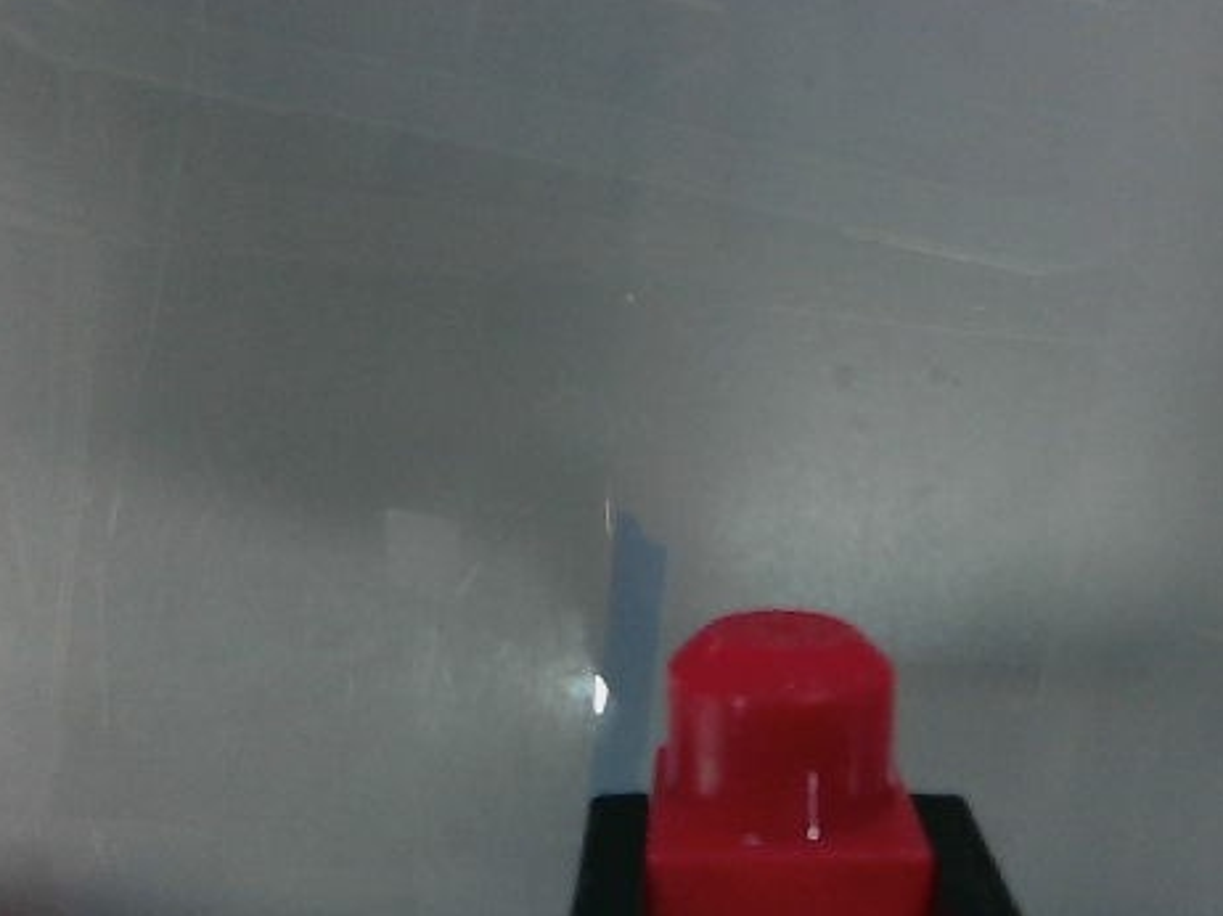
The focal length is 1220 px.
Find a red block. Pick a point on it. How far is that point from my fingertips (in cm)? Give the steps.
Where the fingertips would meet: at (789, 858), depth ≈ 16.0 cm
Red block: at (790, 864), depth ≈ 13.3 cm
Forward = object depth - fingertip depth = 13.3 - 16.0 = -2.7 cm
Right of the fingertips ≈ -0.2 cm
Down from the fingertips ≈ -0.9 cm
Distance = sqrt(forward^2 + right^2 + down^2) = sqrt((-2.7)^2 + (-0.2)^2 + (-0.9)^2) = 2.9 cm
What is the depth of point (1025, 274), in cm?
22.9
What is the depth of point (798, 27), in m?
0.219
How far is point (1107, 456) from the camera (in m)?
0.235
